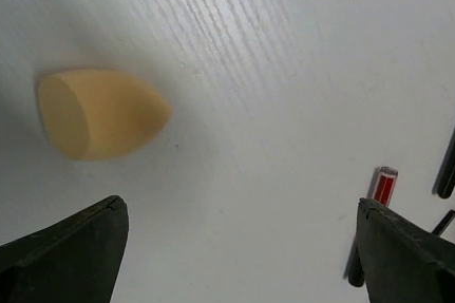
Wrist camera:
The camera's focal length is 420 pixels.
Lateral offset direction of the beige sponge near (101, 114) relative to the TCP: left or right? From what I can see, left.
what's the forward distance to the beige sponge near (101, 114) from the fingertips along the tool axis
Measure in cm. No need to be exact. Close to 4 centimeters.
